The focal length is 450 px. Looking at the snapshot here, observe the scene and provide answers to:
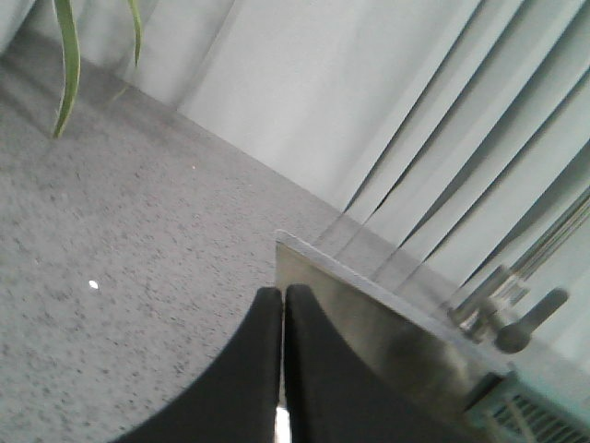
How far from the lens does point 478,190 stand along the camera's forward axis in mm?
663

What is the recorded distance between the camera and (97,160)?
38.5 centimetres

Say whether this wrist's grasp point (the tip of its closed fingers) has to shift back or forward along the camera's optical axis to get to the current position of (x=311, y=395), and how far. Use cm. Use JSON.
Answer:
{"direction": "back", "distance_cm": 5.1}

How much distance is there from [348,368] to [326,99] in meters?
0.564

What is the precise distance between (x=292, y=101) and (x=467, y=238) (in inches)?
13.42

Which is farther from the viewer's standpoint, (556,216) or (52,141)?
(556,216)

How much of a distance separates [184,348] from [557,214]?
628mm

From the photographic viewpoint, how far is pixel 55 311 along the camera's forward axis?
233 millimetres

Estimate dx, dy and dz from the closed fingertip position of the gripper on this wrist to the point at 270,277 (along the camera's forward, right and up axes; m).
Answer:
(0.273, -0.012, -0.036)

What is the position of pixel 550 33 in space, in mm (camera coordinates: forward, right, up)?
(575, 334, 209)

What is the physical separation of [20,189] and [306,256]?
0.292 m

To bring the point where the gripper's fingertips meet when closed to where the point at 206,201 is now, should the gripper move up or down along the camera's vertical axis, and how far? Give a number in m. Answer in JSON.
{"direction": "up", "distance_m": 0.029}

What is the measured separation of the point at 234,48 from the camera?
0.586 m

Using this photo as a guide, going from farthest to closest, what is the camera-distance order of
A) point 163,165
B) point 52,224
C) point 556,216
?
point 556,216 > point 163,165 > point 52,224

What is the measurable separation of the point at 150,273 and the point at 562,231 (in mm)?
465

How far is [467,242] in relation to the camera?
27.66 inches

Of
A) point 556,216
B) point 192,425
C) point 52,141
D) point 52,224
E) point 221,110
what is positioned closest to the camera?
point 192,425

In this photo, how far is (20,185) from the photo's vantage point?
0.300 m

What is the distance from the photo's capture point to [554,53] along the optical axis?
58.7 cm

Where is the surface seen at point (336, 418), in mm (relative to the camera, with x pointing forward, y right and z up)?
(63, 7, -30)

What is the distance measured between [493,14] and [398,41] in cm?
11.8

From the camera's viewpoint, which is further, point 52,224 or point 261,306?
point 52,224

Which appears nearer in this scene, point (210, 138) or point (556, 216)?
point (210, 138)

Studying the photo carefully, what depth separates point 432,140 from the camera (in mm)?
642

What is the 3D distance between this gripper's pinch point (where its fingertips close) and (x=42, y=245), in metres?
0.201

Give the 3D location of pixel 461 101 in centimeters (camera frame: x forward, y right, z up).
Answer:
(61.8, 23.9, 13.4)

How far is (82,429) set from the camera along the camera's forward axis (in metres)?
0.192
